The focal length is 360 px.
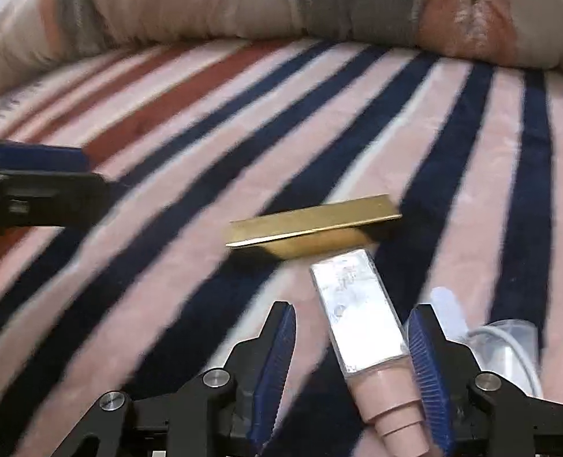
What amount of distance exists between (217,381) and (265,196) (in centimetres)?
15.4

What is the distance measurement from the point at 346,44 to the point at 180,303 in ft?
1.331

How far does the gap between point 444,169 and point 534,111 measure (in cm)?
15.6

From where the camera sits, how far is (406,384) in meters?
0.113

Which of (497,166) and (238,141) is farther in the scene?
(238,141)

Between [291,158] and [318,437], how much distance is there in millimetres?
185

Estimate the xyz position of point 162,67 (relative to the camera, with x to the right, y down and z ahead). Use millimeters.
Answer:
(-179, -225, 454)

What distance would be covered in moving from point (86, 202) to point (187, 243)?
0.092 metres

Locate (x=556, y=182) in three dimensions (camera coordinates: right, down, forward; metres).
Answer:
(0.190, -0.033, 0.193)

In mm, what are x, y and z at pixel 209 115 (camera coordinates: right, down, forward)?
(-70, -105, 321)

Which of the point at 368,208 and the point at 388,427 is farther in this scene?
the point at 368,208

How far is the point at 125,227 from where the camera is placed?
8.79 inches

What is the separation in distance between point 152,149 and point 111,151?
0.158 feet

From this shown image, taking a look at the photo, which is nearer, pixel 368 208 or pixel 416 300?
pixel 416 300

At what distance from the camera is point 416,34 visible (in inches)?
14.53

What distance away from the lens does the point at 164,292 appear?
18.1cm

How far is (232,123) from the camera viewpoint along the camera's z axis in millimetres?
303

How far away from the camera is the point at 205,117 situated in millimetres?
320

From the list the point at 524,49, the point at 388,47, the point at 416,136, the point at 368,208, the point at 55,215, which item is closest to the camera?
the point at 55,215

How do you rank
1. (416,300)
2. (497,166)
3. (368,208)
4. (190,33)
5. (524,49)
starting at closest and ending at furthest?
(416,300)
(368,208)
(497,166)
(524,49)
(190,33)

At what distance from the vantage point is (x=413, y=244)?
178 mm

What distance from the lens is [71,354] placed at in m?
0.160

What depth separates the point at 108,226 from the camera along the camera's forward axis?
0.227 m
